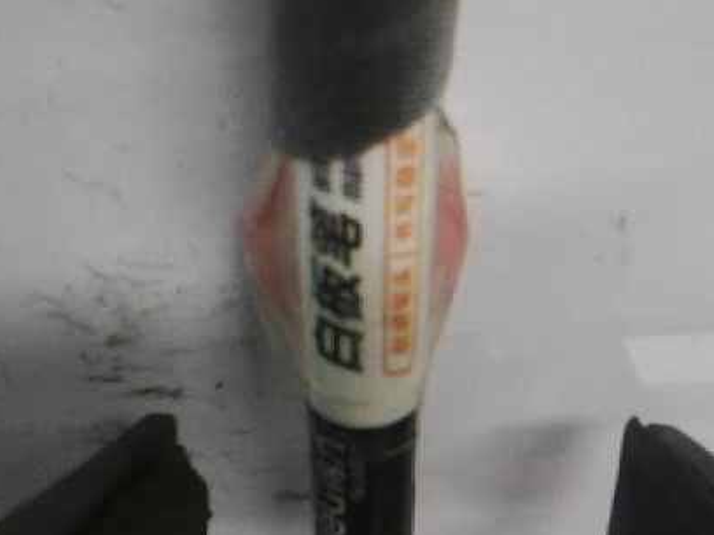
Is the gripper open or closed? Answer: It looks open
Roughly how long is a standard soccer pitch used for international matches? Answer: About 105 metres
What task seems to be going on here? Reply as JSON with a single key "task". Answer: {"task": "picking up a pen"}
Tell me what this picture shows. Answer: A blurry close-up shows a whiteboard marker with Chinese writing on its label over a pale, smudged surface, with dark gripper fingertips at the lower corners.
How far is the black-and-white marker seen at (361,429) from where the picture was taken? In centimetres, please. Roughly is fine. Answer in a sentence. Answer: In this image, the depth of the black-and-white marker seen at (361,429) is roughly 11 cm.
